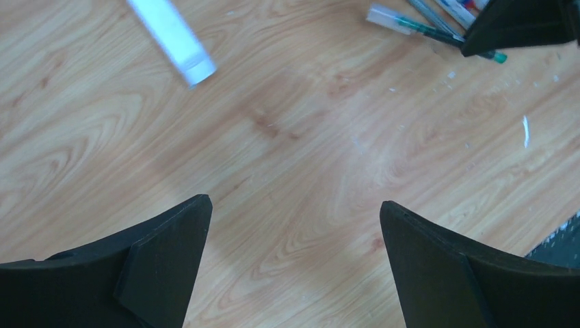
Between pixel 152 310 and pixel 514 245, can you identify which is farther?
pixel 514 245

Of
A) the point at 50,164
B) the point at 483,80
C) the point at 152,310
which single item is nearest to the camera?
the point at 152,310

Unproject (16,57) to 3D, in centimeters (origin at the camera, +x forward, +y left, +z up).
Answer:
(27.4, 26.1, 10.3)

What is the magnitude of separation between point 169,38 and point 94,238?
0.663 feet

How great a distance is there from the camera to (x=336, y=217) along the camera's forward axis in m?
0.304

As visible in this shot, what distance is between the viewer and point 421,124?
314 mm

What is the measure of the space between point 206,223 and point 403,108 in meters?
0.248

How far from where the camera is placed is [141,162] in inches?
11.21

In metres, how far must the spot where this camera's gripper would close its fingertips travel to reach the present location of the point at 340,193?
0.162

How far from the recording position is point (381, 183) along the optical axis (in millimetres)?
309

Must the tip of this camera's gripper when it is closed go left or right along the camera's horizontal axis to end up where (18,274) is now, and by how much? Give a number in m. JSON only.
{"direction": "left", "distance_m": 0.044}

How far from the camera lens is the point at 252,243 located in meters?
0.295

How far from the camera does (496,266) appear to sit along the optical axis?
66mm

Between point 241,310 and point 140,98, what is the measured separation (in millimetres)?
231

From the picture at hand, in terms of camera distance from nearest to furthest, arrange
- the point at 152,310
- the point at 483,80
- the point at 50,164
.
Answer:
the point at 152,310 < the point at 50,164 < the point at 483,80

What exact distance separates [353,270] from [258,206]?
11.8 cm

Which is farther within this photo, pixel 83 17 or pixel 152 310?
pixel 83 17

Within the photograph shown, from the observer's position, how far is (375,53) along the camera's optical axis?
31.0 cm

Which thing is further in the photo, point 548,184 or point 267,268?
point 548,184

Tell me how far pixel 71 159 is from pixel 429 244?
12.49 inches

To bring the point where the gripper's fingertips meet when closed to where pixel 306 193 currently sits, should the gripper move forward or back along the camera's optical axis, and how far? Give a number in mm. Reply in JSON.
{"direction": "forward", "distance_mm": 152}

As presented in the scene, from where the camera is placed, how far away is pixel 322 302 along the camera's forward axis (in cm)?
30.1

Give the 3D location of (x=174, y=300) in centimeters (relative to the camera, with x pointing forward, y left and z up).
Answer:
(10.9, 4.5, -5.0)

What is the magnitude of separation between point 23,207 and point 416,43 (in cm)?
42.2

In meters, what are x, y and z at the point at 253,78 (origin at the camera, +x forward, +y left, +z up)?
(0.297, 0.042, 0.089)

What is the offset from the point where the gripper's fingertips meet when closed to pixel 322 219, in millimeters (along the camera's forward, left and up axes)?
(153, -29, -35)

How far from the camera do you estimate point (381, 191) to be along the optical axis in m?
0.309
